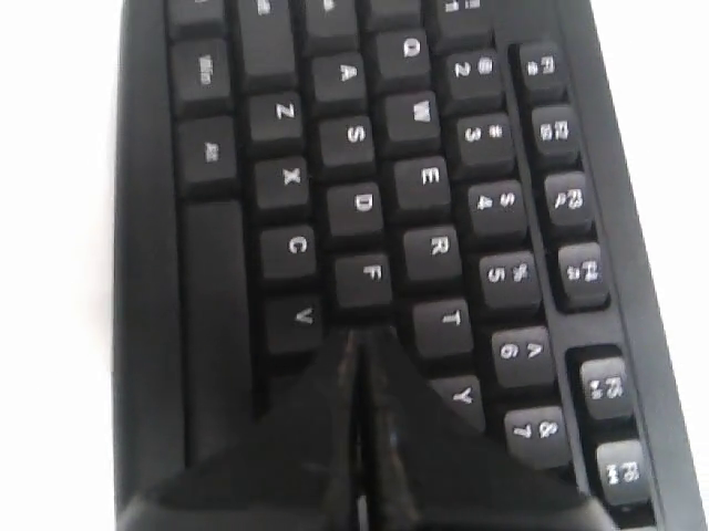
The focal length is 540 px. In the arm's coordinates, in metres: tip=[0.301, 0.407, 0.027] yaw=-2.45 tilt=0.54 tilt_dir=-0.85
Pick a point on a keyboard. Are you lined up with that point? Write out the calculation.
Keyboard: at (402, 165)
Spot straight below the gripper: (359, 388)
Gap right in the picture ≈ 0.011 m
Gap up in the picture ≈ 0.061 m
Picture right, in the arm's axes = (cos(yaw), sin(yaw)) = (cos(-2.45), sin(-2.45)) = (-0.770, -0.638)
Picture up, in the arm's axes = (-sin(yaw), cos(yaw)) = (0.638, -0.770)
Move = gap right × picture right + gap up × picture up = 0.011 × (-0.770, -0.638) + 0.061 × (0.638, -0.770) = (0.030, -0.054) m
New position = tip + move = (0.301, 0.407) + (0.030, -0.054) = (0.331, 0.353) m
Distance to move = √(0.030² + (-0.054)²) = 0.062 m
Lined up (within 0.02 m)? 0.062 ≥ 0.02, so no
